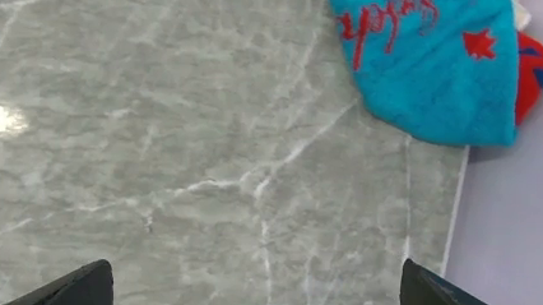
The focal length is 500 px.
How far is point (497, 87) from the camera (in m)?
0.394
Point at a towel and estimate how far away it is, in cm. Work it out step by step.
Location: (421, 7)
Edge pixels: (339, 31), (515, 31)
Span in pixels = 515 - 339 = 176 px
Physical span ≈ 13.8 cm
Distance = focal length * physical span / span in pixels = 500 * 13.8 / 176 = 39.2 cm
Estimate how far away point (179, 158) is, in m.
0.386
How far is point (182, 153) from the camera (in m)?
0.387
